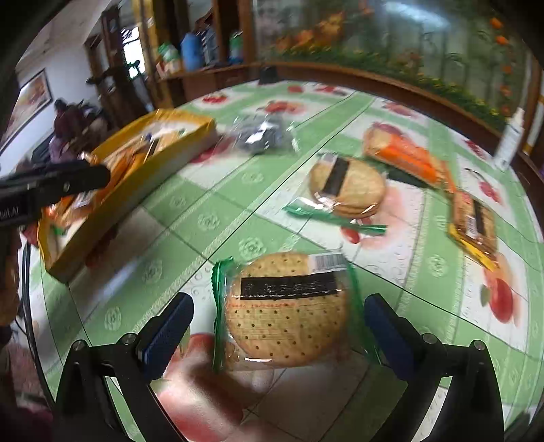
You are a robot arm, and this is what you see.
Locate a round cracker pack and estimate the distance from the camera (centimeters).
286,316, 11.2 centimetres
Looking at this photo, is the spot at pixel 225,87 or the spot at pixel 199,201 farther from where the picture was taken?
The spot at pixel 225,87 is the more distant one.
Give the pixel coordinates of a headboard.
I'd need a view that shows the headboard, and this one doesn't.
